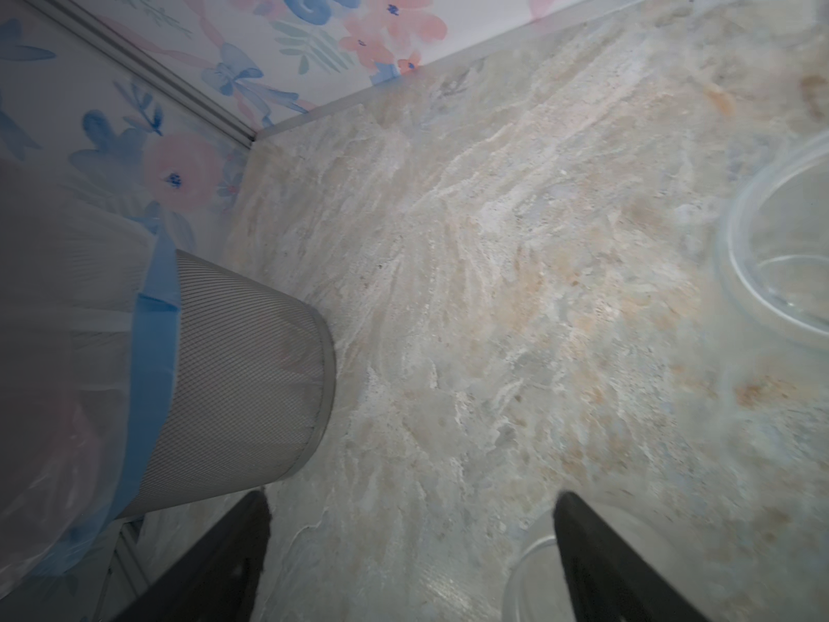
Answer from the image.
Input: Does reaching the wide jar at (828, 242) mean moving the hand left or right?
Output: Right.
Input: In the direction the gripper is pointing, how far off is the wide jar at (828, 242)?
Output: 12.9 cm.
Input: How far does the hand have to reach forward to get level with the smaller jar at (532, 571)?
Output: 7.9 cm.
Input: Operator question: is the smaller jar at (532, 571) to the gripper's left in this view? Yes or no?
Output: No.
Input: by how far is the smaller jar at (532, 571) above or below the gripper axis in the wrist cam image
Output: 17.0 cm down.
